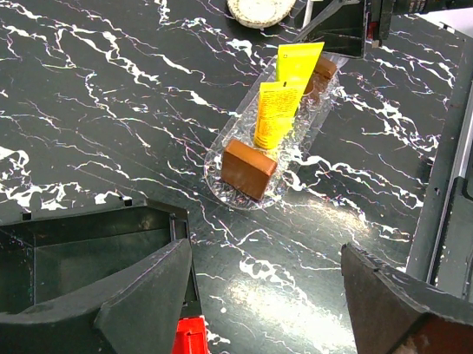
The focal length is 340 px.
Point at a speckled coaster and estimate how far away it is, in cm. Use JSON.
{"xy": [256, 11], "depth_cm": 55.1}
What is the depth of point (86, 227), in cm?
35.1
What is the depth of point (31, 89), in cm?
43.7
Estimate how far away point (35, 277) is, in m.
0.360
